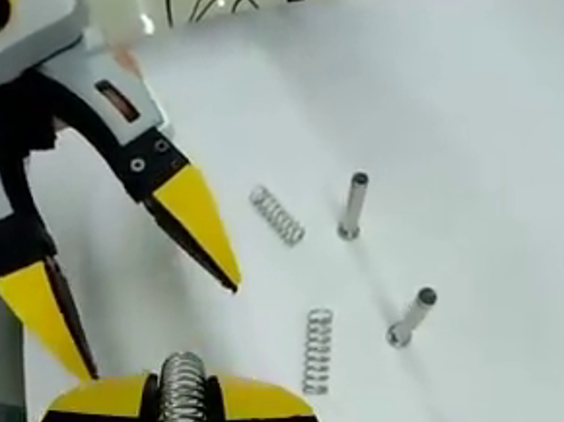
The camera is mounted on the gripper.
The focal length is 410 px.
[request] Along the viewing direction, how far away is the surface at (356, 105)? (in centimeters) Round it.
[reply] Around 40 centimeters.
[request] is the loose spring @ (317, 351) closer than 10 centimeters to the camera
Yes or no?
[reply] No.
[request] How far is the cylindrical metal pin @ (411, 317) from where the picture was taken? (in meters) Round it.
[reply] Around 0.22 meters.
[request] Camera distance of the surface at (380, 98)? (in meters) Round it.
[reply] Around 0.41 meters.
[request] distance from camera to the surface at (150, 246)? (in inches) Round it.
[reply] Around 12 inches.
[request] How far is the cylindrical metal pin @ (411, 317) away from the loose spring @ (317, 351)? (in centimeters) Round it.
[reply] Around 6 centimeters.
